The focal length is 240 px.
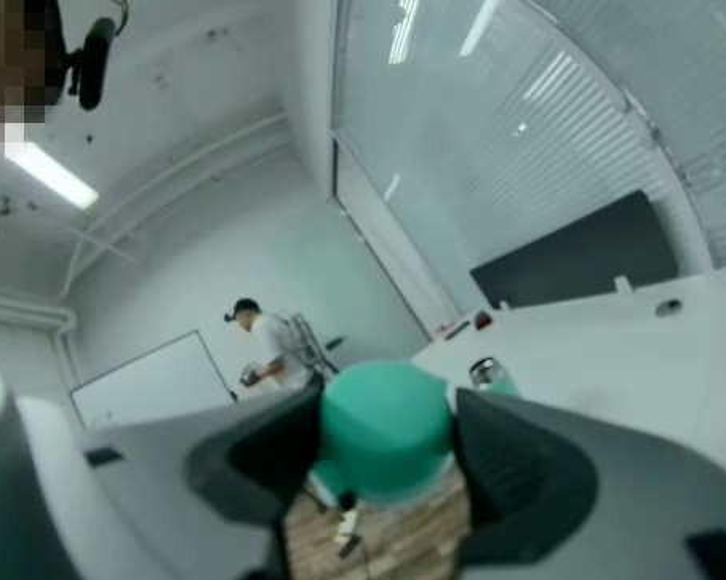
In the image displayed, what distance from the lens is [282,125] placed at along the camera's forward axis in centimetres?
253.7

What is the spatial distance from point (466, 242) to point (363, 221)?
1.661 metres

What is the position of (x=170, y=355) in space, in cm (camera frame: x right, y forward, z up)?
(-210.7, 223.8, -73.5)

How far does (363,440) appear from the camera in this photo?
8.1 cm

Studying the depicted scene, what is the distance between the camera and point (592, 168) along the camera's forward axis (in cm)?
40.7

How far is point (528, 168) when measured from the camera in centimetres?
57.8

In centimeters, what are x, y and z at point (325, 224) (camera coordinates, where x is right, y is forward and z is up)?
(-40.9, 251.3, 70.2)

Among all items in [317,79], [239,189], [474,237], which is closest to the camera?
[474,237]

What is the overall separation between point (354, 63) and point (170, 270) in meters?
2.892

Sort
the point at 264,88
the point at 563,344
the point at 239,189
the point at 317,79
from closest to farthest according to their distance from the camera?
the point at 563,344 < the point at 317,79 < the point at 264,88 < the point at 239,189

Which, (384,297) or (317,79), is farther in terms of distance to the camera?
(384,297)

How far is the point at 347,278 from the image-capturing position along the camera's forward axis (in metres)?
2.457

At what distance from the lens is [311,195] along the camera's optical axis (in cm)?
274.3

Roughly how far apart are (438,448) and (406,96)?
1153 millimetres

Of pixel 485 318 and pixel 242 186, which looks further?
pixel 242 186

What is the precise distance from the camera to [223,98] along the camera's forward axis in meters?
1.842

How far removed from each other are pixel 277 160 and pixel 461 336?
2998mm

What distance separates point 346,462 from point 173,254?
3384 mm

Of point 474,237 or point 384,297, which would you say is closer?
point 474,237

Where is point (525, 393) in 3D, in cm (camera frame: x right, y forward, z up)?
(37.9, 47.6, -25.3)

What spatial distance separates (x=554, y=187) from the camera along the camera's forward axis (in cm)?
53.7

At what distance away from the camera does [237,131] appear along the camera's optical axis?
2.246 m

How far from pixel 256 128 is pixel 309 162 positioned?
0.737 m
